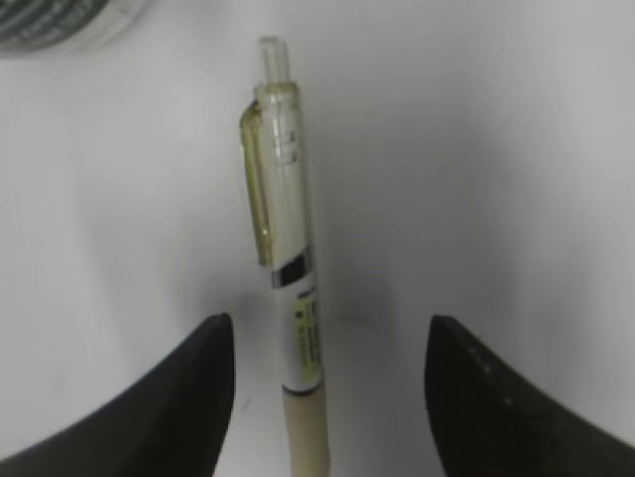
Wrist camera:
Find out if the pen located at (289, 258) is farther than 20cm from the camera
Reply YES or NO.
NO

Quick one: depth of pixel (200, 183) in cm? No need to be exact.
13

What is the distance between the camera and pixel (261, 279) in cm? No need to be exact.
14

Verify: pixel (321, 442) has smaller depth from the camera than pixel (153, 41). Reply YES or NO.
NO

Estimate the distance from the camera to pixel (309, 51). Answer in cm. No need to be exact.
12

distance camera pixel (511, 206)
Answer in cm. No need to be exact.
13

Pixel (63, 126) closer than 7cm to the lens? Reply YES or NO.
NO

